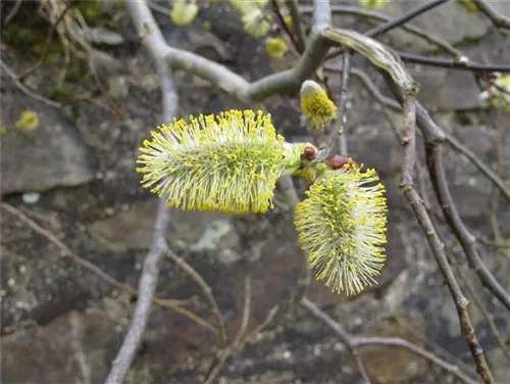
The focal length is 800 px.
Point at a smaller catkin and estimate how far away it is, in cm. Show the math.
Location: (344, 228)
Opposite edges: (343, 168), (348, 294)
Size in the image = √((348 − 343)² + (294 − 168)²) = 126 px
Physical size ≈ 3.5 cm
Depth = focal length × physical size ÷ size in the image = 800 × 3.5 ÷ 126 = 22.2 cm
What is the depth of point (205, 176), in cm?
22.2
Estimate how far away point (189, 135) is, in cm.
22.5
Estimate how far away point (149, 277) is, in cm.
26.9
